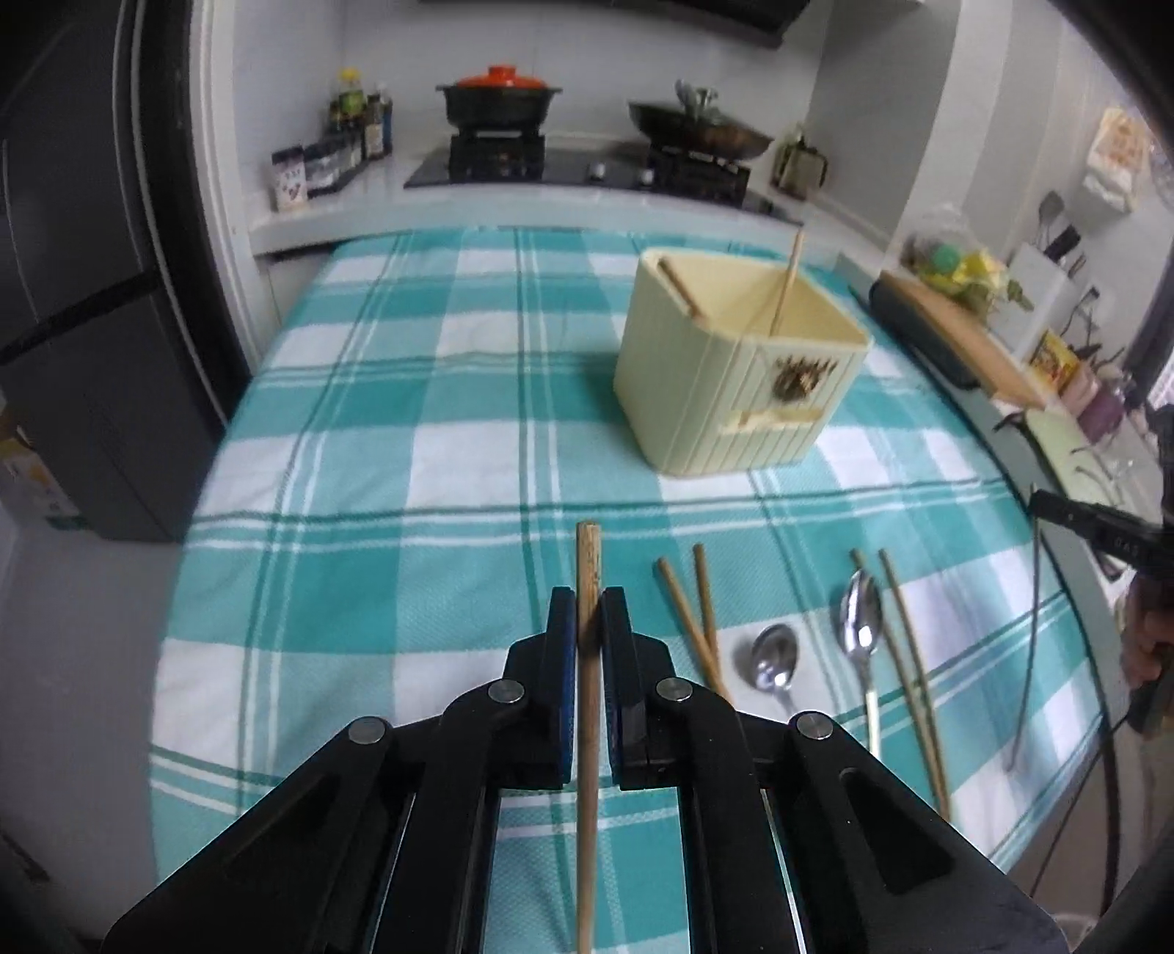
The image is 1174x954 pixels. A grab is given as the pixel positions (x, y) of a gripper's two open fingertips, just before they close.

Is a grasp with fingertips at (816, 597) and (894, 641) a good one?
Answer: Yes

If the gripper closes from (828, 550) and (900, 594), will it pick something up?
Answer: No

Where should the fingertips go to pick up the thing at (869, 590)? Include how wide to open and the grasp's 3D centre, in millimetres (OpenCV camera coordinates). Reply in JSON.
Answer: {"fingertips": [[824, 602], [888, 633]], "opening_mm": 61, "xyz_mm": [191, 92, 264]}

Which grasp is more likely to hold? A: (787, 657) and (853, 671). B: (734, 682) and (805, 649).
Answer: B

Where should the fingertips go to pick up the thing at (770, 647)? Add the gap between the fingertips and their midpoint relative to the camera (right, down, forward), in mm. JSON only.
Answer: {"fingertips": [[718, 625], [819, 688]], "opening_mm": 79, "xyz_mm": [112, 103, 242]}

